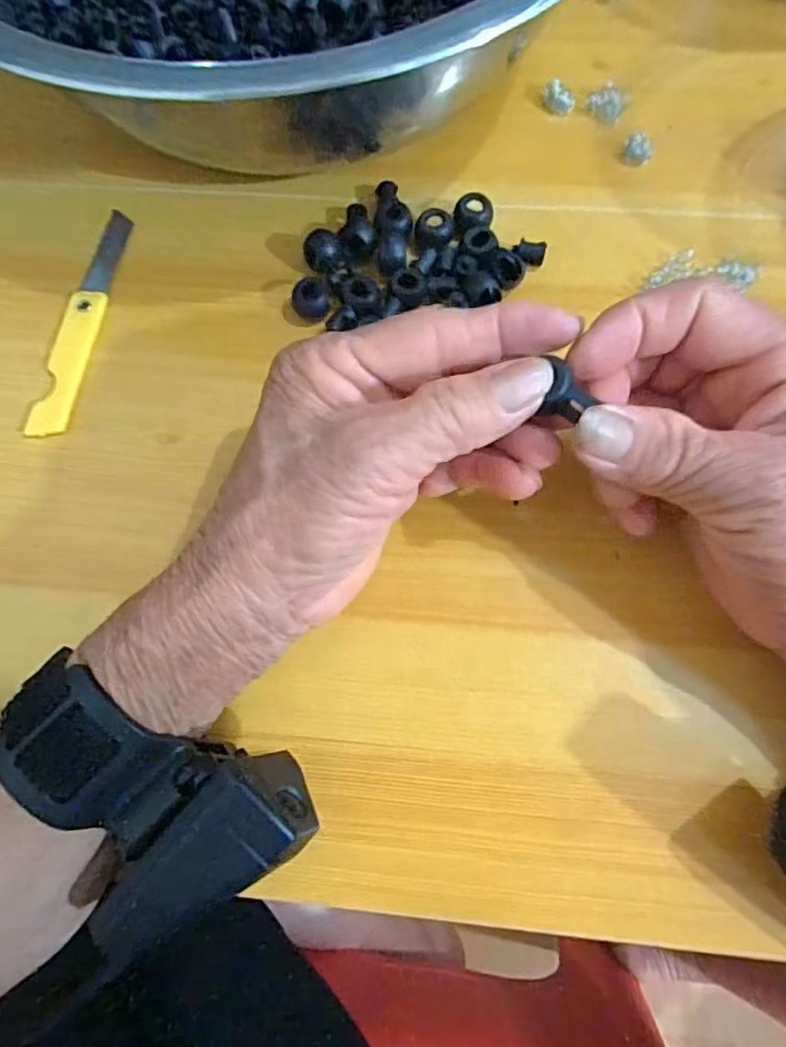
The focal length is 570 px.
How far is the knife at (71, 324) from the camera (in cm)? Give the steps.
Edge pixels: (119, 211), (41, 437)
Actual size across the view ≈ 10.8 cm
Apparent size = √((119 − 41)² + (437 − 211)²) = 239 px
Depth = focal length × actual size / apparent size = 570 × 10.8 / 239 = 25.8 cm
